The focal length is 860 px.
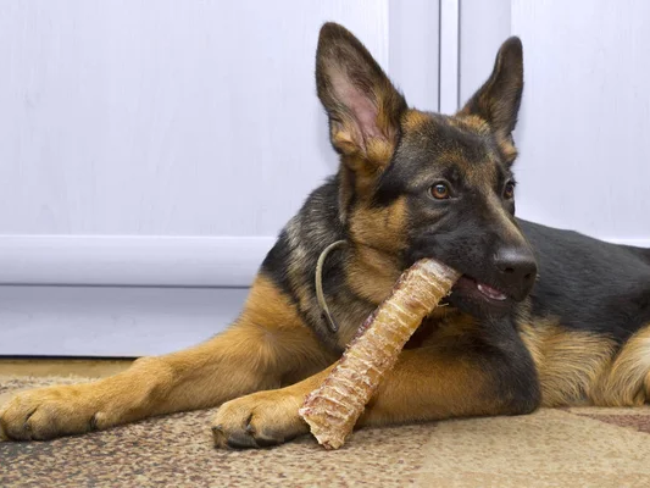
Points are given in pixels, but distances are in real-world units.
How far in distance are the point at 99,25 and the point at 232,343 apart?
156cm

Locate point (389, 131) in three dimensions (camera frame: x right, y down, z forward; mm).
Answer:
(184, -320, 2442)

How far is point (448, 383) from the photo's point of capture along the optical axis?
2227 mm

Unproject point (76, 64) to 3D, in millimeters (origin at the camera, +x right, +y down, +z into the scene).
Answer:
(-982, -710, 3403)

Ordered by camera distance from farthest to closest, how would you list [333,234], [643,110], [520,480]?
[643,110] > [333,234] > [520,480]

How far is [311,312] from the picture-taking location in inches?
97.5

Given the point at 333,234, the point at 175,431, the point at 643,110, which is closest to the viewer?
the point at 175,431

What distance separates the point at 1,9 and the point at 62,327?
1.29 metres

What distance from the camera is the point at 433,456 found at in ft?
6.25

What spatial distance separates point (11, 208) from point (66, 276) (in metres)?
0.36

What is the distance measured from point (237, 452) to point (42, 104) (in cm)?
204

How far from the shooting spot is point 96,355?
353cm

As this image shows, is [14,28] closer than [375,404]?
No

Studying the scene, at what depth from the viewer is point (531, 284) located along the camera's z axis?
6.89 feet

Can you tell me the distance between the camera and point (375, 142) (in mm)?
2433

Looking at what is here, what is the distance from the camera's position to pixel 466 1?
133 inches

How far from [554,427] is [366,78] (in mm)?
1074

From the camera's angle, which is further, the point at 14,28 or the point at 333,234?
the point at 14,28

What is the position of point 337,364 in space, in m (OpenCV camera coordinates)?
(0.03, 0.28, 2.03)

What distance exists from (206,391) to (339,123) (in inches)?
33.2

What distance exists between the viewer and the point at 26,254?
3.43 meters

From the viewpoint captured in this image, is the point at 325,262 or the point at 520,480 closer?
the point at 520,480

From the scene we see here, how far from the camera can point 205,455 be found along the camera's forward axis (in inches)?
75.0
